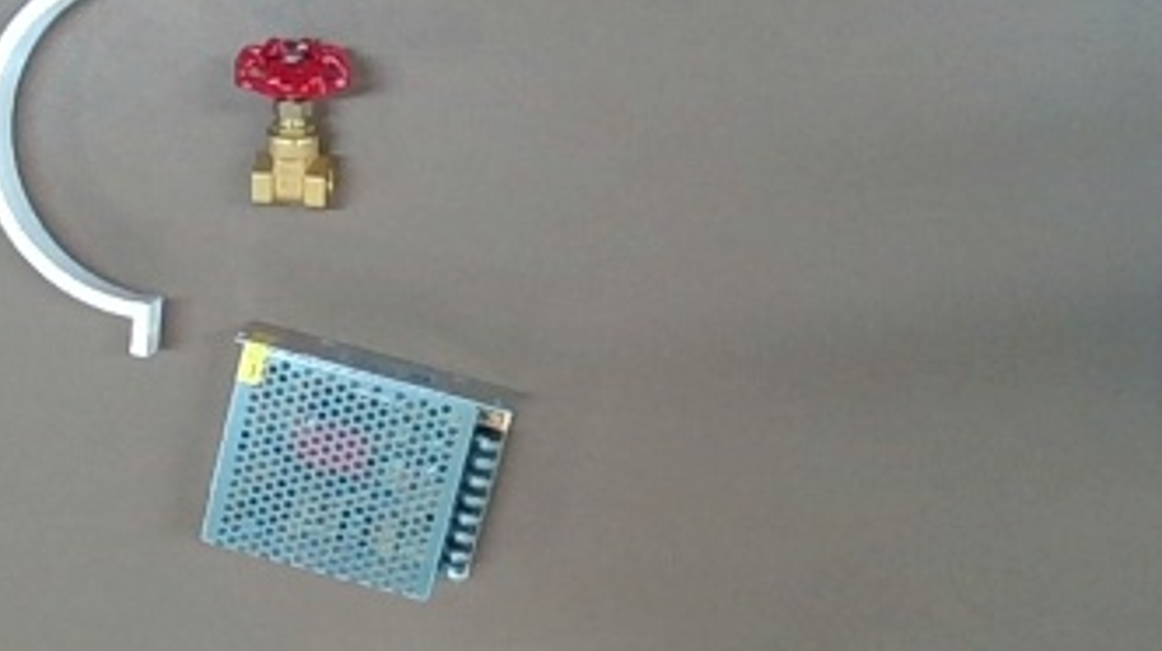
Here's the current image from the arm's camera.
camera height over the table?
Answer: 0.621 meters
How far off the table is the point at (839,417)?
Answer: 0.000 meters
